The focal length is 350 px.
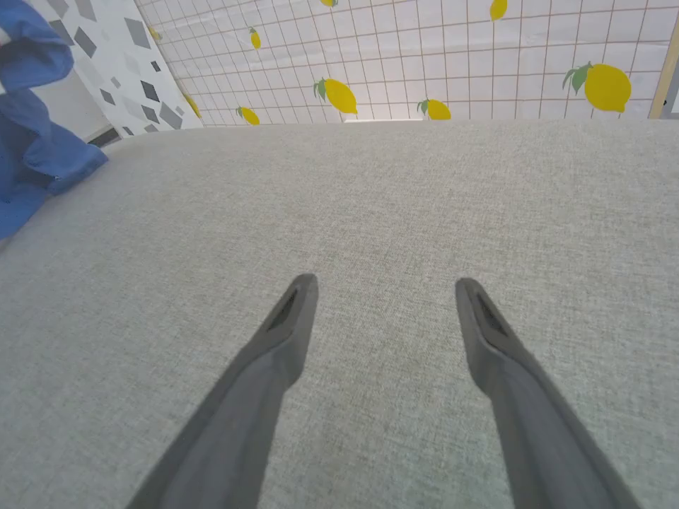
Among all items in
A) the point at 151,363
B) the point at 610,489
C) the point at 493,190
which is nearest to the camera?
the point at 610,489

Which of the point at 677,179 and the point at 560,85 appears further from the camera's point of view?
the point at 560,85

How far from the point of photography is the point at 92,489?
14.3 cm

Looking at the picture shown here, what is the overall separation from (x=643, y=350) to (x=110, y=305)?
0.876 feet

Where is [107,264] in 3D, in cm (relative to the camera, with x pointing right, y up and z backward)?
(-15.9, -0.7, -25.3)

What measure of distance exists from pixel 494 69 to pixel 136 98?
4.000ft

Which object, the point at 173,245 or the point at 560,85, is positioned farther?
the point at 560,85

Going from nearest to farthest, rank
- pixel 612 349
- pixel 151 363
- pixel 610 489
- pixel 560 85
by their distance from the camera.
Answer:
pixel 610 489 → pixel 612 349 → pixel 151 363 → pixel 560 85

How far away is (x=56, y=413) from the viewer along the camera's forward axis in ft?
0.572

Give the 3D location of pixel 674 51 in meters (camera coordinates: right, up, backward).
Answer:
(0.561, 0.342, -0.512)

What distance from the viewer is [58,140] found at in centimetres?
37.5

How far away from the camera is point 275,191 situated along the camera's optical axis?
26.9cm

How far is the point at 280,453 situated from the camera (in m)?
0.130

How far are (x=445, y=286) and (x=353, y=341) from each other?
0.164 ft

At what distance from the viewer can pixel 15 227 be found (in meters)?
0.349

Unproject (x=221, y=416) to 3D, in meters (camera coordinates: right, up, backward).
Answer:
(-0.022, -0.030, -0.067)

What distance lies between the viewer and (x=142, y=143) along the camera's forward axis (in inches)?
18.78

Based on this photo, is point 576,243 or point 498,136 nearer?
point 576,243

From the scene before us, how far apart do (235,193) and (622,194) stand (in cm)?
25.8

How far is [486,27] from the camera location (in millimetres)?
633

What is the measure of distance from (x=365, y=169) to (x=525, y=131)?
0.425 feet

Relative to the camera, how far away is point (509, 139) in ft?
0.825

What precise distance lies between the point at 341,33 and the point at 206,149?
569mm
